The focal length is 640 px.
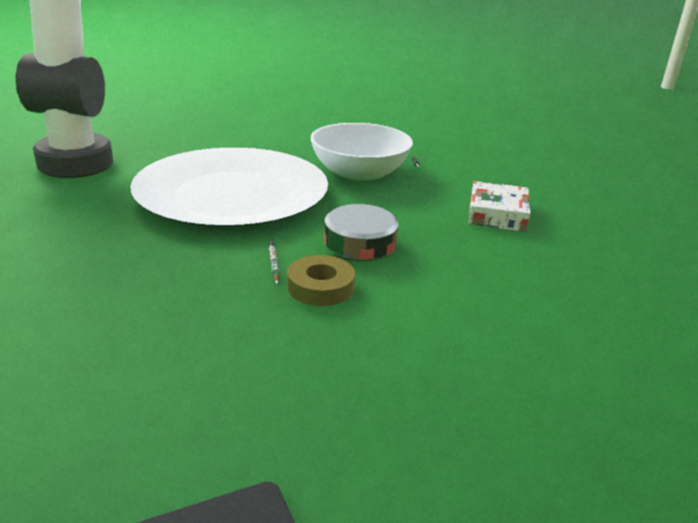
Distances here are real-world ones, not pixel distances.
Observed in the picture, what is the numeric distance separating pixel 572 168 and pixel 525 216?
0.883 ft

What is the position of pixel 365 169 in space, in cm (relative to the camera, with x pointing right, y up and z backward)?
(2.3, 12.7, -87.9)

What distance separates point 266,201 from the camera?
838mm

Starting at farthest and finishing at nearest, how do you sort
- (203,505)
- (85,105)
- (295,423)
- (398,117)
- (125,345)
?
(398,117) > (85,105) > (125,345) > (295,423) > (203,505)

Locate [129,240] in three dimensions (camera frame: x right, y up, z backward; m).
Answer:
(-0.254, 0.025, -0.737)

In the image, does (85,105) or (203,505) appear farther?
(85,105)

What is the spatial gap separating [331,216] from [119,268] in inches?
9.41

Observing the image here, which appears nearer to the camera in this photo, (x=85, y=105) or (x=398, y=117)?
(x=85, y=105)

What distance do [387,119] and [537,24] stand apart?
130.5 cm

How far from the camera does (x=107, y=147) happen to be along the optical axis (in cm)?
90.3

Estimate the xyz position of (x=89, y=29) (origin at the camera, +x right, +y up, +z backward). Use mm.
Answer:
(-716, 640, -1762)

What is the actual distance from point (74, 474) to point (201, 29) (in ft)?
5.36

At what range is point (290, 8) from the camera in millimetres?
2262

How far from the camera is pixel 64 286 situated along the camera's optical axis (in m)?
0.65

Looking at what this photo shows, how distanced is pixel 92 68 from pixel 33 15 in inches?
3.55

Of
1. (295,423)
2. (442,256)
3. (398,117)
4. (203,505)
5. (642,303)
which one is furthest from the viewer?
(398,117)

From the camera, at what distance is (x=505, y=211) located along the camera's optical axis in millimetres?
797

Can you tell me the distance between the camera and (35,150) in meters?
0.88

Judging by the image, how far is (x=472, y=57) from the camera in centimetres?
169.6

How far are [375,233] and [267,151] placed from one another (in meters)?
0.32

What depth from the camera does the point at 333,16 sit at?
84.44 inches

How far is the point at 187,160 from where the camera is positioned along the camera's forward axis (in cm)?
91.7

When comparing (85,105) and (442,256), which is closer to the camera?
(442,256)
